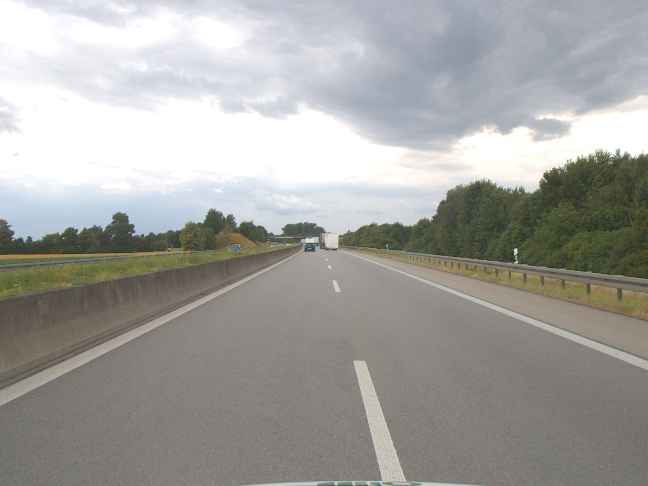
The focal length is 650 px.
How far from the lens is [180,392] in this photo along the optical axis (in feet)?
22.0

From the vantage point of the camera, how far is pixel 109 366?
8.08 m

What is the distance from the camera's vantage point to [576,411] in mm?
5979

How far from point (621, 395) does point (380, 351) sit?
3389 millimetres

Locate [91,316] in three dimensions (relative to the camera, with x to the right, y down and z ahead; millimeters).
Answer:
(-3649, 1095, 10334)

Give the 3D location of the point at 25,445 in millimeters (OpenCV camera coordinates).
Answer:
(-2247, 1453, 4966)

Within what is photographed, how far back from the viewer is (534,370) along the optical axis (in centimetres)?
796

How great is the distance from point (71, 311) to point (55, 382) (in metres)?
2.61

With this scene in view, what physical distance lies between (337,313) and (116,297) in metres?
4.74

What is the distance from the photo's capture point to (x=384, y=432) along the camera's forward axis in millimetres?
5318

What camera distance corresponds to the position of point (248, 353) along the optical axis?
9.03 metres

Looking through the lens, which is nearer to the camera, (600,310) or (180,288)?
(600,310)

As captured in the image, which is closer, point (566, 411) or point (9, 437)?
point (9, 437)

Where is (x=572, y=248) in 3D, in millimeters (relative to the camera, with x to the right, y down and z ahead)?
(26627, 552, 69581)

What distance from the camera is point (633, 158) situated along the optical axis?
74933 mm

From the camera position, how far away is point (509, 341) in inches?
404

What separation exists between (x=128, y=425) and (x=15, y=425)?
91 cm

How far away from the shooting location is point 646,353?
29.8 ft

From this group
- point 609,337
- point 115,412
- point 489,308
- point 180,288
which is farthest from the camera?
point 180,288

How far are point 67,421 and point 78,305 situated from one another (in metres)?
4.50

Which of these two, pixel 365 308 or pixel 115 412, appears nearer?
pixel 115 412

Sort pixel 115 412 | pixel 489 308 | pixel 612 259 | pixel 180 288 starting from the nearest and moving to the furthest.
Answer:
pixel 115 412 → pixel 489 308 → pixel 180 288 → pixel 612 259

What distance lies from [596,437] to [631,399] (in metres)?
1.55
